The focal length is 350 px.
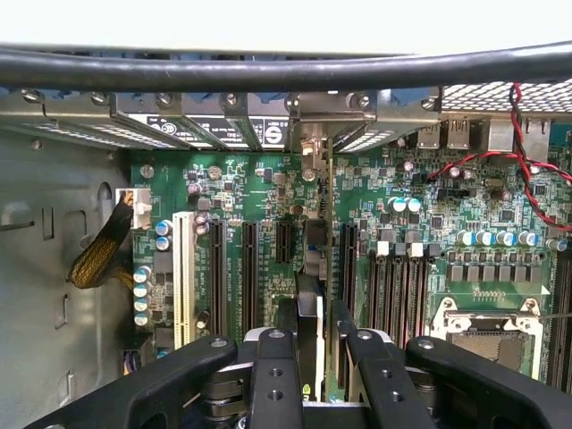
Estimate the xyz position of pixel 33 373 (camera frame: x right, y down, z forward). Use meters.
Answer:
(-0.105, 0.064, 0.145)

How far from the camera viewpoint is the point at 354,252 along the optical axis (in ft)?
0.711

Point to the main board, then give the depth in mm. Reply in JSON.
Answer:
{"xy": [401, 206], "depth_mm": 216}

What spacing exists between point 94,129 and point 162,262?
0.109 metres

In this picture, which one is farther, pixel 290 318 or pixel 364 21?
pixel 290 318

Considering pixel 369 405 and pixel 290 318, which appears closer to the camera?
pixel 369 405

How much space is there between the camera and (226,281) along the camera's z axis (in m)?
0.223

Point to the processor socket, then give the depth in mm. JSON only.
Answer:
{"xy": [487, 323], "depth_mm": 229}

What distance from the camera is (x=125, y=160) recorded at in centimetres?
22.1

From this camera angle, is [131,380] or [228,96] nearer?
[131,380]

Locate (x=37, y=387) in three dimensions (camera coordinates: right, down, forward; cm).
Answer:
(-10.5, 7.2, 14.8)

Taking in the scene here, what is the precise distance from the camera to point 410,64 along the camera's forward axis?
72mm

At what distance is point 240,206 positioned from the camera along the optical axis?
22.1cm

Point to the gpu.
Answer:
(312,259)

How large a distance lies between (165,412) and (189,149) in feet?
0.534

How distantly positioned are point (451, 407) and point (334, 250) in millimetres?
133

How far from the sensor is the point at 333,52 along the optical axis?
6.7 centimetres

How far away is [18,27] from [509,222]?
25.4cm

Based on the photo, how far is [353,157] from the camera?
0.219 metres

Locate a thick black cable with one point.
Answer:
[269,67]

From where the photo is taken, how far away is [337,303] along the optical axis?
0.148 metres
